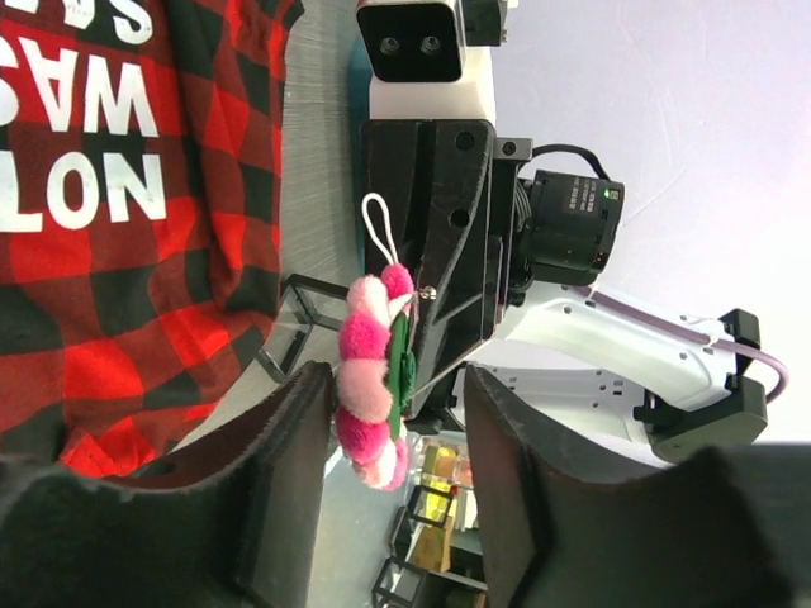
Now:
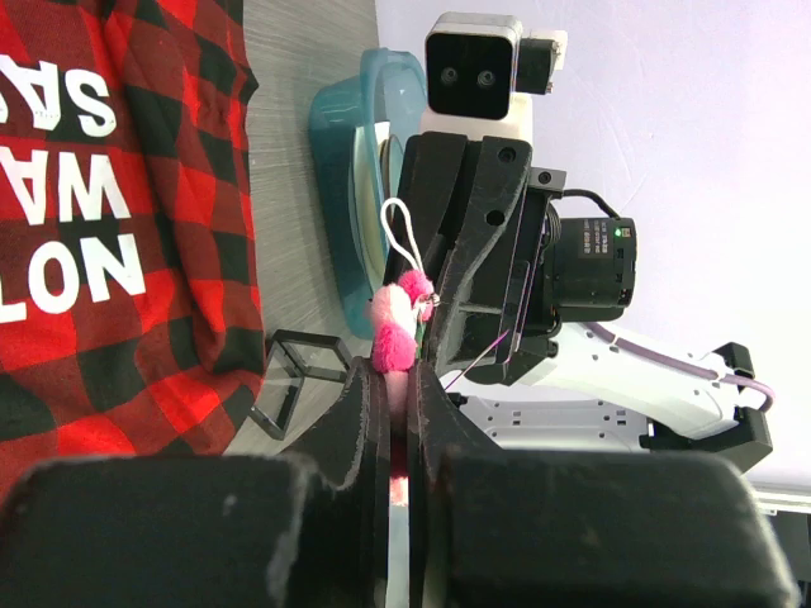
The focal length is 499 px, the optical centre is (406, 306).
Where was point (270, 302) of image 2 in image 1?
[289, 243]
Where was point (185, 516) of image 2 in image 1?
on the gripper
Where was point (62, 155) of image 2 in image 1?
[92, 58]
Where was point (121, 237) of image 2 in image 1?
[145, 157]
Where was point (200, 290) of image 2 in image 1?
[221, 223]
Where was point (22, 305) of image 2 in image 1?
[38, 216]
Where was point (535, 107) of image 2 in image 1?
[585, 75]
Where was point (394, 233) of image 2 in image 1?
moved
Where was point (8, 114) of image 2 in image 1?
[38, 4]
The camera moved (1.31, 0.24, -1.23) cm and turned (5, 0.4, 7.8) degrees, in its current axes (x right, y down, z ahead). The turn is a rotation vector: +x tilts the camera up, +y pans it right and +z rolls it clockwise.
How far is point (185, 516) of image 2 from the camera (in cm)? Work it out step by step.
Same point in image 1: it moves with the camera, so can't triangulate
Depth by eye ≈ 3.1 cm
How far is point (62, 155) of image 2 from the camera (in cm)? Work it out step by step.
Same point in image 1: (92, 58)
Lens distortion: small
Corrected for the turn = (92, 58) rotated by (-5, -0.4, -7.8) degrees = (71, 152)
Disparity in x = 71 - 62 = 9 px, too small to triangulate
Depth by eye ≈ 26.3 cm
